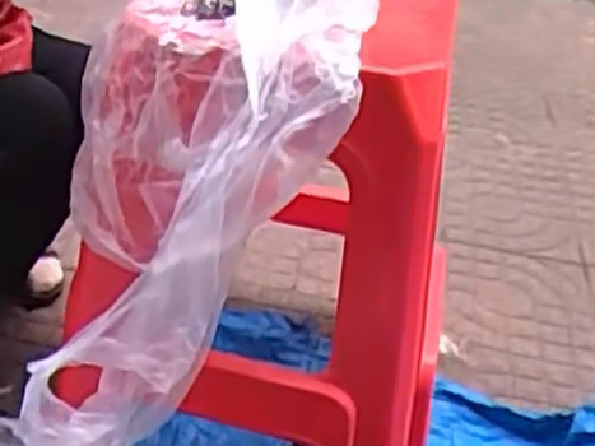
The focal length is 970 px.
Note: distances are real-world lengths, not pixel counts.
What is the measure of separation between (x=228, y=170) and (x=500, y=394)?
0.634 metres

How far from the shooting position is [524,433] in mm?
1206

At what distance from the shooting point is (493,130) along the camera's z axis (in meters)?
1.950

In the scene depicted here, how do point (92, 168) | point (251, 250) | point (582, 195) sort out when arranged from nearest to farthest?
point (92, 168)
point (251, 250)
point (582, 195)

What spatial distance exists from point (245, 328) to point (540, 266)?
0.533 metres

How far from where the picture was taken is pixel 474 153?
72.40 inches

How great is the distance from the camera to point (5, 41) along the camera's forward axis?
0.965 meters

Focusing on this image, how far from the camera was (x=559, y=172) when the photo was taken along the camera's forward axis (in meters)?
1.846

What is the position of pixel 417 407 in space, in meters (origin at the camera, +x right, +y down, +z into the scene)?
(0.122, 0.190, 1.041)

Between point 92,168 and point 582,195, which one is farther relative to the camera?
point 582,195

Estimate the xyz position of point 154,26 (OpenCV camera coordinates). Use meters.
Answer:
(-0.127, -0.175, 0.847)

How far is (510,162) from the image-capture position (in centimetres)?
185.3

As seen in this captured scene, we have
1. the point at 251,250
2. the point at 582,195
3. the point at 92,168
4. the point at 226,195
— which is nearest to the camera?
the point at 226,195

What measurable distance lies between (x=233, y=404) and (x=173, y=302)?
188mm

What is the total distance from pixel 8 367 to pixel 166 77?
52.4cm

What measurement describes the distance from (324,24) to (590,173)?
3.673 ft

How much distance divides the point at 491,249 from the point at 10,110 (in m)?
0.879

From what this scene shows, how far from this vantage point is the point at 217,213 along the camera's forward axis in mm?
815

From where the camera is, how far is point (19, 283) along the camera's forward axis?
1.279 metres

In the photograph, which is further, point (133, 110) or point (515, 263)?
point (515, 263)

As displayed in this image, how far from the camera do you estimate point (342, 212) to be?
1217 mm

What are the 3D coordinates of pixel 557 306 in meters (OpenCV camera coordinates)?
(0.364, 0.116, 1.431)

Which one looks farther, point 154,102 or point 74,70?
point 74,70
